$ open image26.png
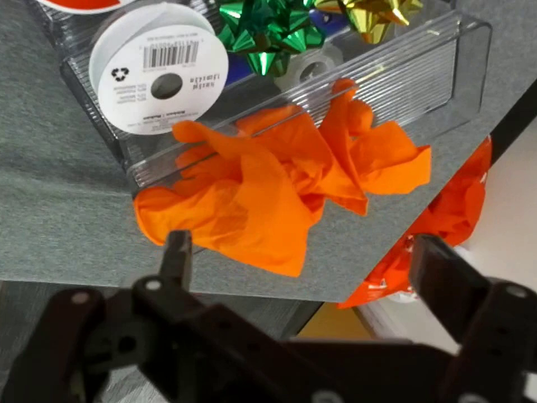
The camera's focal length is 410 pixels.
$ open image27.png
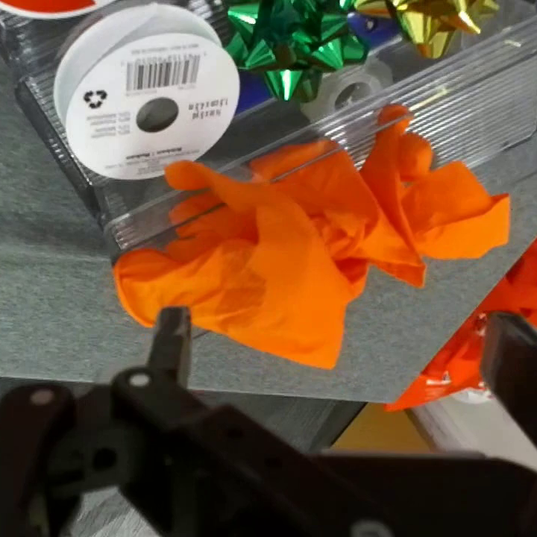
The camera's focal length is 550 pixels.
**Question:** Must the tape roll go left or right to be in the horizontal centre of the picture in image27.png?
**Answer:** Right.

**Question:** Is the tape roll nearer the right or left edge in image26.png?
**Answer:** Left.

